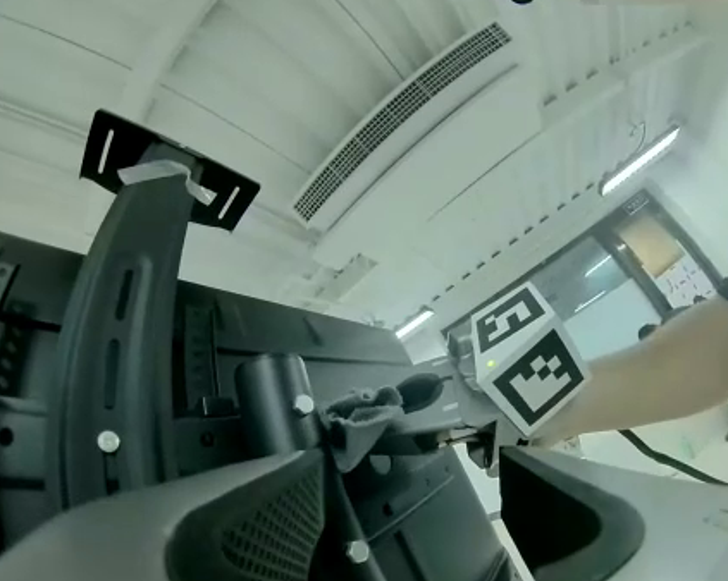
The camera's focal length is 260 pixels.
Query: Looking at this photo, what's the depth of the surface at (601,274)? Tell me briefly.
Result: I'd say 2.54 m.
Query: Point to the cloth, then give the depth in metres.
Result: (365,416), 0.17 m
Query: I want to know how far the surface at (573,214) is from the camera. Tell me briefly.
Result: Somewhere near 2.60 m.
